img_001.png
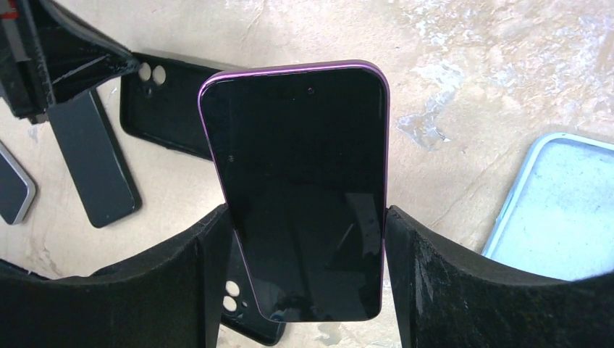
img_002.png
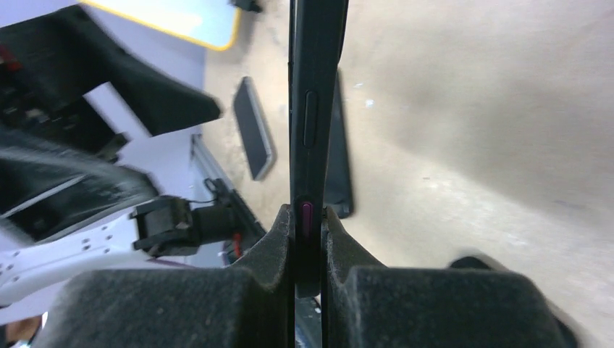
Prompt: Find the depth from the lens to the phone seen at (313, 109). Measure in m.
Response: 0.090 metres

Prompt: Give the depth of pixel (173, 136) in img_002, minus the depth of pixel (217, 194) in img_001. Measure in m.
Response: 0.436 metres

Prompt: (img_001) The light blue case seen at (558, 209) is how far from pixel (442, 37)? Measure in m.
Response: 0.134 metres

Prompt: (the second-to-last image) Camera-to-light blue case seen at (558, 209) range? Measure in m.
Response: 0.199 metres

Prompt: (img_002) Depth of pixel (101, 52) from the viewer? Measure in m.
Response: 0.214 metres

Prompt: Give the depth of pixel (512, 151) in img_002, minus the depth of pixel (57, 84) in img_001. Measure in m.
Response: -0.050 metres

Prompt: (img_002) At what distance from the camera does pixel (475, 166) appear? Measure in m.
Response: 0.195 metres

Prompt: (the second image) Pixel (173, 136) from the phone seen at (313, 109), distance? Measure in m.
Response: 0.713 metres

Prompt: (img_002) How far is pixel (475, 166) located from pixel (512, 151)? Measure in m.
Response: 0.023 metres

